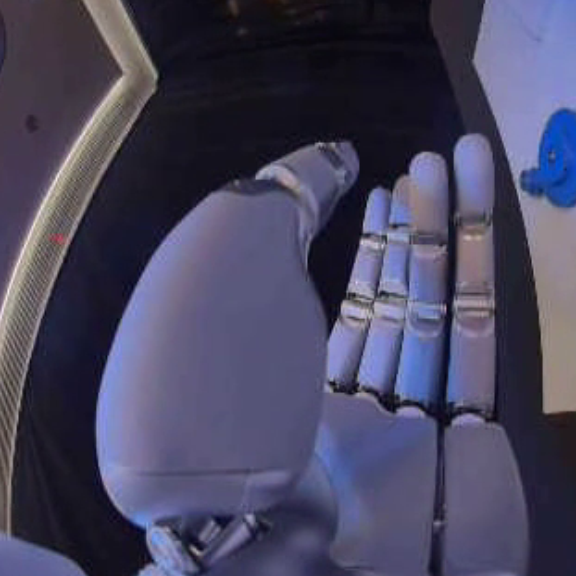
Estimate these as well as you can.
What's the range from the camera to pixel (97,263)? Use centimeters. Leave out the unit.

88.9

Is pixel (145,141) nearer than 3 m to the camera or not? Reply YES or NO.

YES

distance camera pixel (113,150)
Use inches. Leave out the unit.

43.8

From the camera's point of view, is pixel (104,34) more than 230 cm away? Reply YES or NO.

NO

